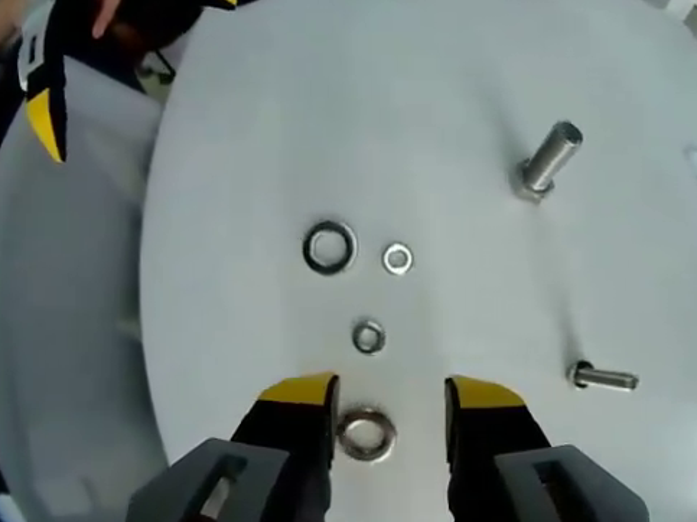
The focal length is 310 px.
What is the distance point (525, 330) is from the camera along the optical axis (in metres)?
0.163

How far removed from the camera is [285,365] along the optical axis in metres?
0.179

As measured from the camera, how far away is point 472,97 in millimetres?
207

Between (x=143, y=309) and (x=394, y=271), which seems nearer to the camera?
(x=394, y=271)

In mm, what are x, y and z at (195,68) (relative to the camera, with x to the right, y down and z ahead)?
(-181, -214, 267)

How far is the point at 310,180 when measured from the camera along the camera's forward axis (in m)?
0.206

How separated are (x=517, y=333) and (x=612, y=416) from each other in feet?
0.359

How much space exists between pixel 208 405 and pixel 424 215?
19.5 cm

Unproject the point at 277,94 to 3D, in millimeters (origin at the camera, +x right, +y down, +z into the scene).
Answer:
(-64, -143, 233)

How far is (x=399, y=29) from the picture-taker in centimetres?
23.9

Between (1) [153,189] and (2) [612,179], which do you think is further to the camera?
(1) [153,189]

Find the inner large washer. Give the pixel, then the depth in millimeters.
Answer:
[328, 247], 192 millimeters

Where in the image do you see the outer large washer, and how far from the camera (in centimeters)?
[365,431], 16.3 centimeters

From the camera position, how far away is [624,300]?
15.3 cm

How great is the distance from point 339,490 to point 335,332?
107 millimetres

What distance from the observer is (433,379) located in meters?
0.165

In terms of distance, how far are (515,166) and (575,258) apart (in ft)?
0.258

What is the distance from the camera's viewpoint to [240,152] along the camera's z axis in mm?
223
